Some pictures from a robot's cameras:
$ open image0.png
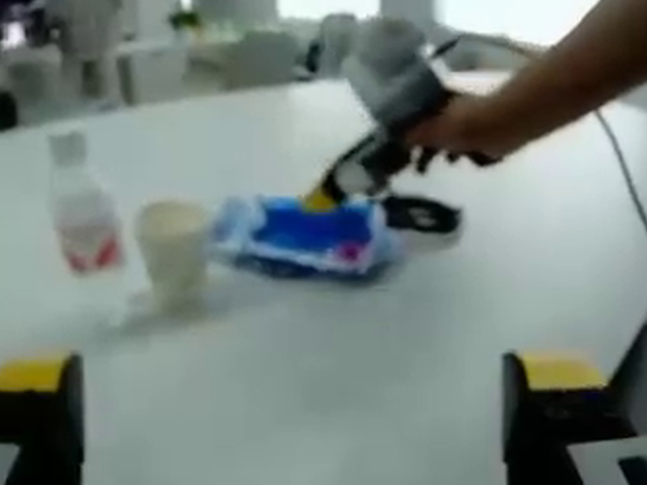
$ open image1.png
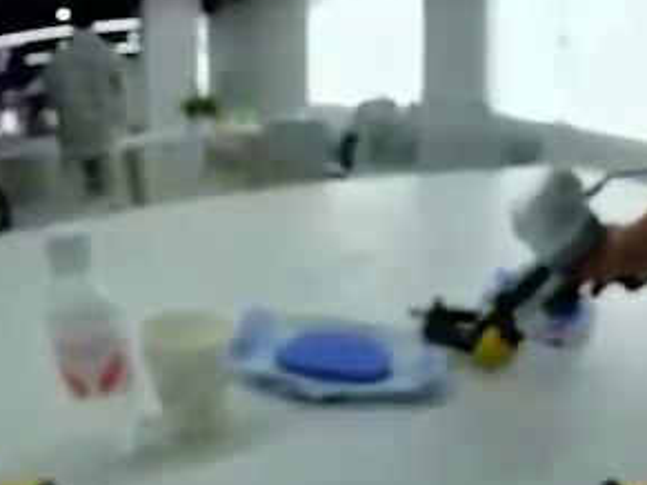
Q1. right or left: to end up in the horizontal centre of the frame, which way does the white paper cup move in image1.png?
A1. right

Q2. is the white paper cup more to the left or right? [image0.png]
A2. left

